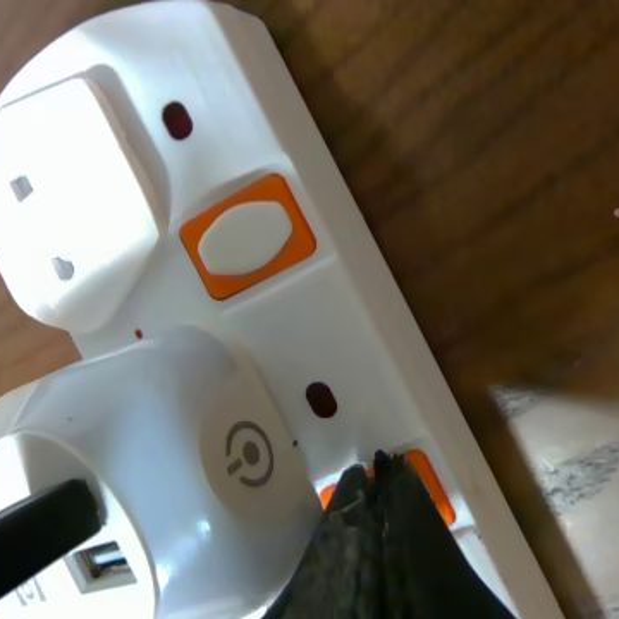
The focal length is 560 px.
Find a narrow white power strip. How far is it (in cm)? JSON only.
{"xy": [164, 212], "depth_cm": 9.8}
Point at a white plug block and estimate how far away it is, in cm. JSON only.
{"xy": [61, 196], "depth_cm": 10.3}
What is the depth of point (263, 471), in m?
0.081
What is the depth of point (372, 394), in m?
0.098
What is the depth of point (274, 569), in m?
0.078
